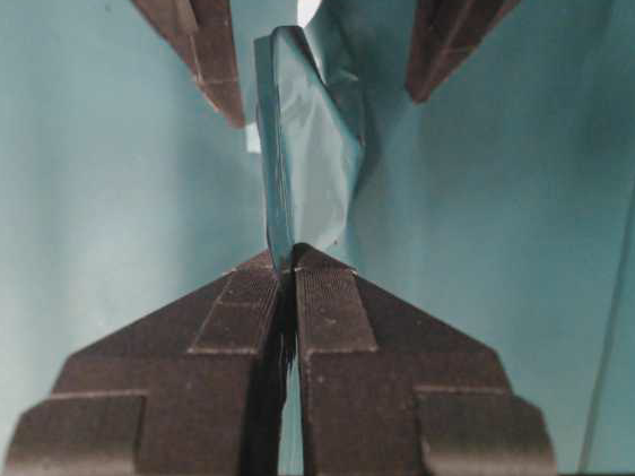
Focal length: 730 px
(1) What's the spatial distance between the point at (503, 417) and the point at (200, 180) (inches)? Answer in JSON.
Solution: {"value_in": 8.9}
(2) What's the distance to the point at (163, 155) from the camera position (inches)? Answer in JSON.
Solution: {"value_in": 11.2}
(3) Of the point at (446, 128) and the point at (503, 417), is the latter farther from the camera? Answer in JSON.
Solution: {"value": false}
(4) Depth estimate for the point at (200, 180), please. Use inches. Answer in JSON.
Solution: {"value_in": 11.4}
